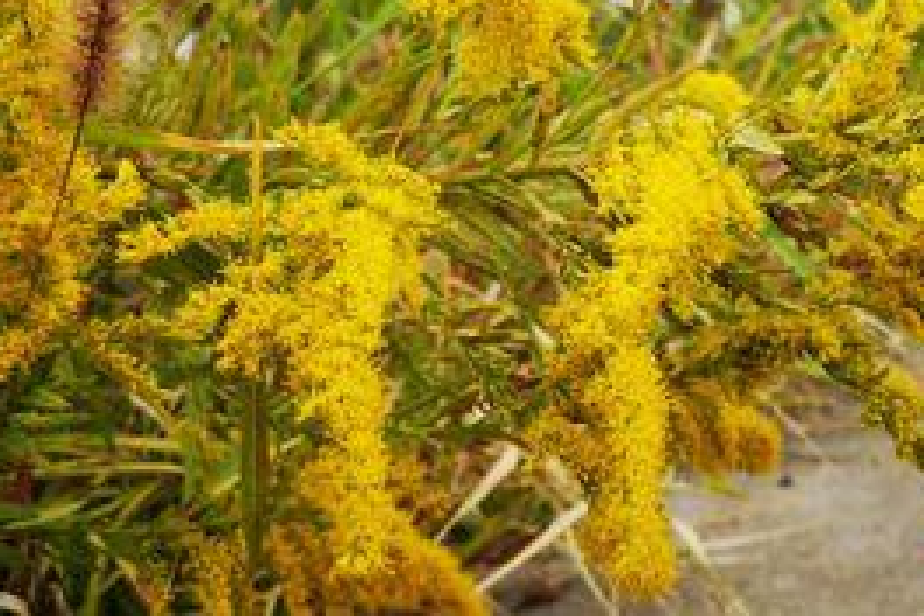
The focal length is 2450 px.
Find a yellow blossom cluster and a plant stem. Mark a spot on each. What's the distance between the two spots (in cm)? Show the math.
Yellow blossom cluster: at (624, 323), depth: about 72.5 cm
Plant stem: at (253, 393), depth: about 73.3 cm
Difference in the image plane: about 11.4 cm
Depth difference = 73.3 - 72.5 = 0.8 cm
Total distance = sqrt(difference in the image plane^2 + depth difference^2) = sqrt(11.4^2 + 0.8^2) = 11.4 cm
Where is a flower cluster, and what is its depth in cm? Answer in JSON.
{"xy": [320, 330], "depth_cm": 68.1}
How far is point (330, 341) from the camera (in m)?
0.679
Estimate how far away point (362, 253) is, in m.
0.694
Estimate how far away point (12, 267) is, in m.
0.724
